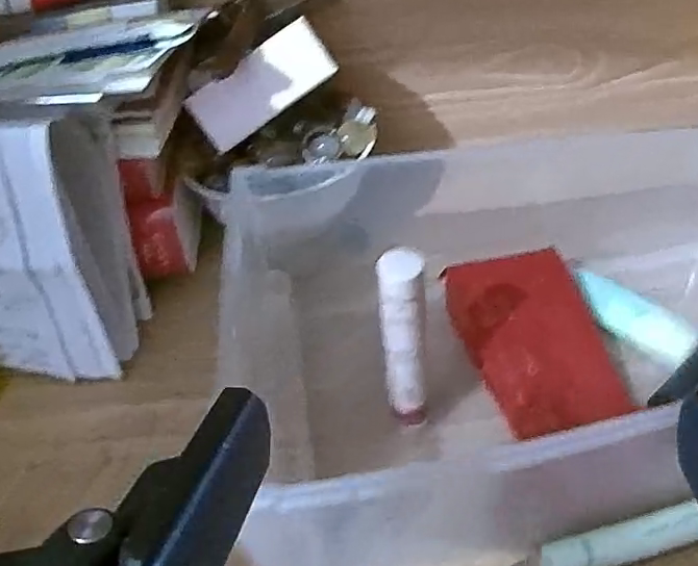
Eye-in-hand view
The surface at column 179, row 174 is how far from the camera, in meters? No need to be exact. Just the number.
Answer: 0.32
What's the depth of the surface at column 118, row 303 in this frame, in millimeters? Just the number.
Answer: 296
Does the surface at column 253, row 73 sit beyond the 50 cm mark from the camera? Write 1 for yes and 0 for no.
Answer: 0
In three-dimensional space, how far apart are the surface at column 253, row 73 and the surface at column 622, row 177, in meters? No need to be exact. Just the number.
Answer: 0.19
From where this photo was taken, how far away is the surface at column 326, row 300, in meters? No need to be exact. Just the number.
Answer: 0.32
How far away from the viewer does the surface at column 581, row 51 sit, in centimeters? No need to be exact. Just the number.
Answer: 38
